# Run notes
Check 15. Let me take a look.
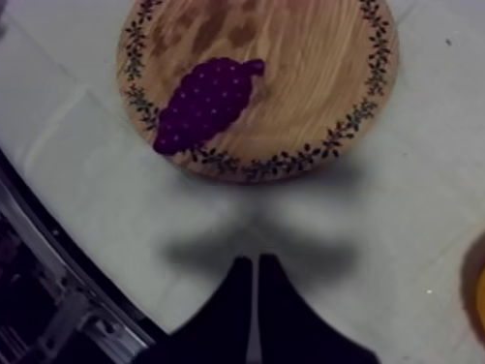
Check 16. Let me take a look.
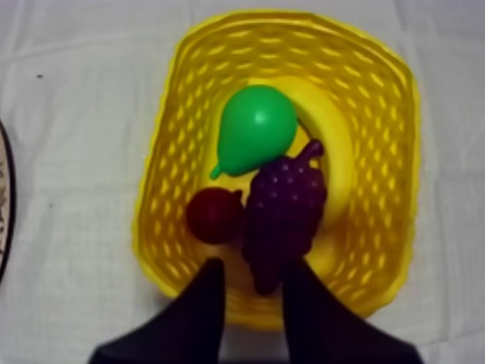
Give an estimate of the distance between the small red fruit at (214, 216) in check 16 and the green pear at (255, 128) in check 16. 2.9 inches
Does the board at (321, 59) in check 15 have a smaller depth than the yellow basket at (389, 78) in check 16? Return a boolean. False
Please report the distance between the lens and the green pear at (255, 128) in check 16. 11.4 inches
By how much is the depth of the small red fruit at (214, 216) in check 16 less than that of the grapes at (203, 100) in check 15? 1.9 inches
